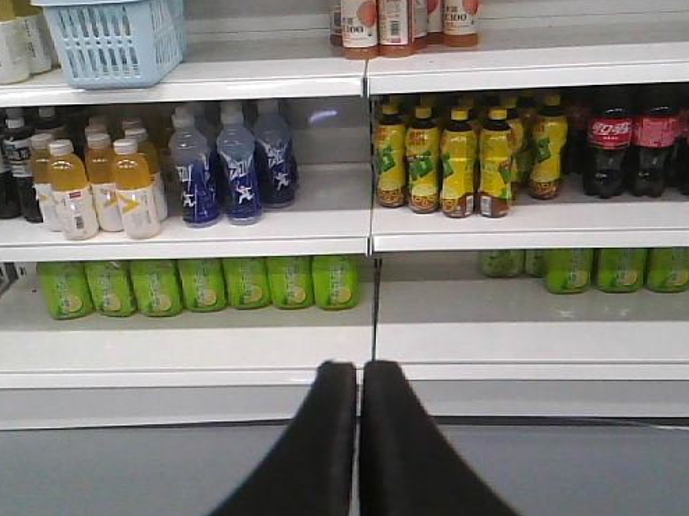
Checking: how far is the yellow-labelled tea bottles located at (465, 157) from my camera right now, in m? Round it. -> 1.3 metres.
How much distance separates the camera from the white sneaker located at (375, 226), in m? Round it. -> Can't see any white sneaker.
